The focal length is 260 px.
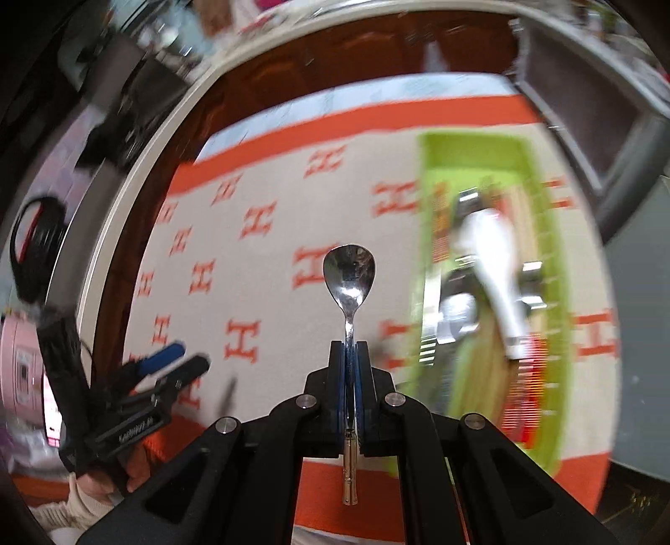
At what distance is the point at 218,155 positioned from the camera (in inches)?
17.01

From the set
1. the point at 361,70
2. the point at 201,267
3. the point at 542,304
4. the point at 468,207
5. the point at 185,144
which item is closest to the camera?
the point at 542,304

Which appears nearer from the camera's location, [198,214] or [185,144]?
[198,214]

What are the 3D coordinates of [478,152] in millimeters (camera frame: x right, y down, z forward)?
(136, -139, 214)

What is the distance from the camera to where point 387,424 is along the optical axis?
0.228 feet

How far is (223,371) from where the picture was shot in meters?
0.254

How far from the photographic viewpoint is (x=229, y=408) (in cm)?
23.6

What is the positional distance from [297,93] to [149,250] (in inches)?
31.23

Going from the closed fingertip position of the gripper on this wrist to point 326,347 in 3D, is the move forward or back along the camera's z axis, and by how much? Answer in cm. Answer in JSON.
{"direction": "forward", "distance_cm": 9.6}

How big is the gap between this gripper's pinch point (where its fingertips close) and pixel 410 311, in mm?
98

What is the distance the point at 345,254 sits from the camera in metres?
0.129

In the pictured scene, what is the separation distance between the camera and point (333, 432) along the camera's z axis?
6.7cm

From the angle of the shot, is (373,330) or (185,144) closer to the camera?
(373,330)

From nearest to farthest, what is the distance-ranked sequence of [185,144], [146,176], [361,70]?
1. [146,176]
2. [185,144]
3. [361,70]

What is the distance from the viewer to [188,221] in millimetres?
383

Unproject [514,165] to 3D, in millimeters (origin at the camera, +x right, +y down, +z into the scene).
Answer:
(179, -131, 209)

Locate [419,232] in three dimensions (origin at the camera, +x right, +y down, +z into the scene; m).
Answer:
(0.068, -0.052, 0.233)

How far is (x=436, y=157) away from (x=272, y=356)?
26.5cm

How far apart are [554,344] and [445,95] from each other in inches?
14.77

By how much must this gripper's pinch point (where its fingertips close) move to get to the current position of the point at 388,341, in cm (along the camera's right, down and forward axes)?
(3.3, 0.8, 8.0)

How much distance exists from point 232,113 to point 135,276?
714mm

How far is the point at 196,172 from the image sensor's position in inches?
17.20

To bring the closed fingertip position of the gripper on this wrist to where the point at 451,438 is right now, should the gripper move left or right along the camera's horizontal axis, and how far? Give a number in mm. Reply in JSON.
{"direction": "right", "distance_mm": 30}

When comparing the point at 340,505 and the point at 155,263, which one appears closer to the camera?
the point at 340,505

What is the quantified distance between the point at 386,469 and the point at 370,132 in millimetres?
383

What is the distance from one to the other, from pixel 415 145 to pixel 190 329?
1.222ft

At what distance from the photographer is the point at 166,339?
1.007 feet
